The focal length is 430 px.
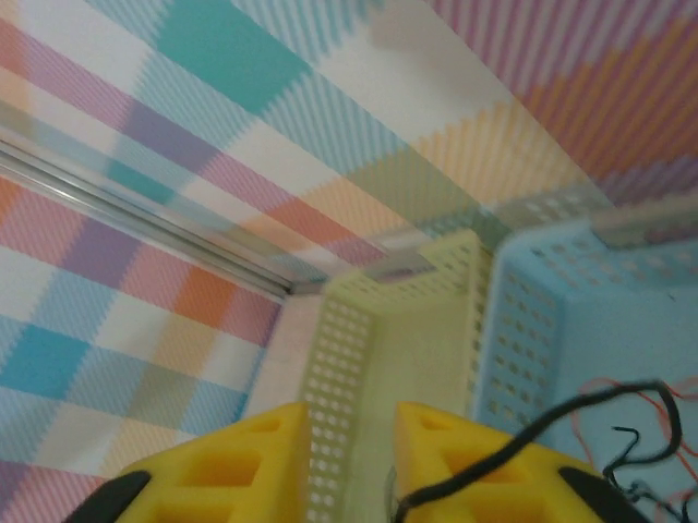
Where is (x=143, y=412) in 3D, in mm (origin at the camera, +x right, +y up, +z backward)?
(-316, -236, -670)

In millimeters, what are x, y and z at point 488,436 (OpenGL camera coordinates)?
(25, -30, -73)

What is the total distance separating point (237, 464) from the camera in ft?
0.236

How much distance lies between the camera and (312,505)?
0.411 metres

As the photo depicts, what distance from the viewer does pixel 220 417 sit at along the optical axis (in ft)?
2.425

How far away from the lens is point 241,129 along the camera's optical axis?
1.191 ft

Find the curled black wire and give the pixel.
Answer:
(565,408)

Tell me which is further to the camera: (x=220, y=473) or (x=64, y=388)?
(x=64, y=388)

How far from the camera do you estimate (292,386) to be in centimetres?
61.4

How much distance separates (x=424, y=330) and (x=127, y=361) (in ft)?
1.584

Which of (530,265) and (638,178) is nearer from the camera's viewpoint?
(638,178)

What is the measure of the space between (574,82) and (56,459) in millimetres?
751

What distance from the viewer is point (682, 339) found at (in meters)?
0.263

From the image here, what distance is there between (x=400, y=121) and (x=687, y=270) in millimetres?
200

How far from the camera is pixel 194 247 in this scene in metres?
0.720

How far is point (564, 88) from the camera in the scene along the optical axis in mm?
223

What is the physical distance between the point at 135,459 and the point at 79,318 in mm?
234
